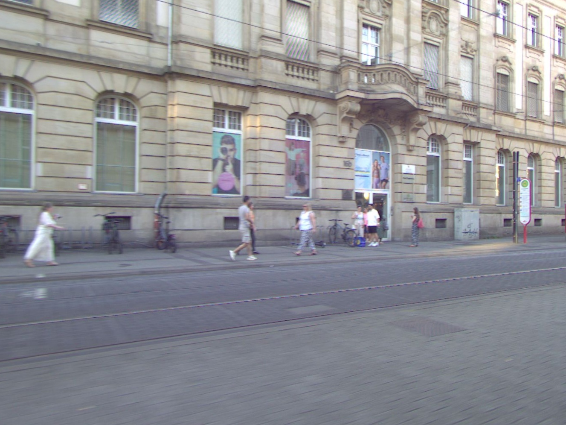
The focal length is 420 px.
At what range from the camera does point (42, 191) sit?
14054 millimetres

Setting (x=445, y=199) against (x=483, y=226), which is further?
(x=483, y=226)

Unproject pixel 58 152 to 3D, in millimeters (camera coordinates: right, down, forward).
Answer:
(-7565, -1940, 14283)

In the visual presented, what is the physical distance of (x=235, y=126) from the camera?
1732 centimetres

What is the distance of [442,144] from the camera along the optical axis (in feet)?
74.9

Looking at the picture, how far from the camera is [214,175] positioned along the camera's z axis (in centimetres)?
1689

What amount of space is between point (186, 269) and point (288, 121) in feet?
33.3

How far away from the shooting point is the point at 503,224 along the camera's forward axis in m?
26.2

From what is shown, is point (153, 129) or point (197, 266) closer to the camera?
point (197, 266)

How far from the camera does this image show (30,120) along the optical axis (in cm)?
1429

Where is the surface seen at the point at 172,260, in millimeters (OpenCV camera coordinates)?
(-2864, 1199, 11025)

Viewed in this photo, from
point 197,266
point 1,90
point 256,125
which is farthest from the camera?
point 256,125

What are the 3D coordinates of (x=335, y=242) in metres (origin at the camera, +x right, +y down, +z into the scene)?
(2.14, 1.19, 17.27)

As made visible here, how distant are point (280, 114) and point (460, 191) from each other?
11896 mm

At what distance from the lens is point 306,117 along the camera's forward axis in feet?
60.8

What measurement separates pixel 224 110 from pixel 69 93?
5.58m

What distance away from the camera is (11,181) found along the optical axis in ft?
46.6

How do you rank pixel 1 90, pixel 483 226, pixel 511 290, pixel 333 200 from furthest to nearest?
pixel 483 226 > pixel 333 200 > pixel 1 90 > pixel 511 290

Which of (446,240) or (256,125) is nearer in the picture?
(256,125)

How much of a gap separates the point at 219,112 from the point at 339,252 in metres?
7.70

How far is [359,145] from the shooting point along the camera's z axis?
24.7 metres

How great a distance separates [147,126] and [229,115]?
324cm

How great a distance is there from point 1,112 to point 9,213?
338 cm
